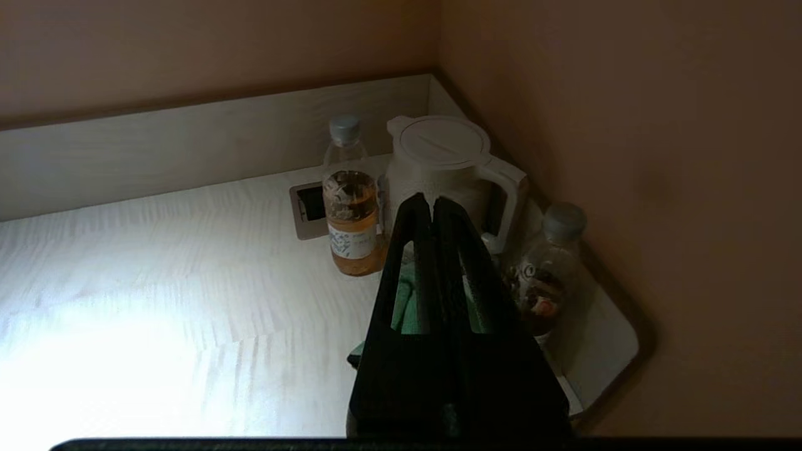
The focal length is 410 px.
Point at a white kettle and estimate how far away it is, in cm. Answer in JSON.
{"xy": [443, 165], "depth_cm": 44.8}
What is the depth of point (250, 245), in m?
0.603
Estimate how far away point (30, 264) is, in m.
0.571
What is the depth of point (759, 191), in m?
0.246
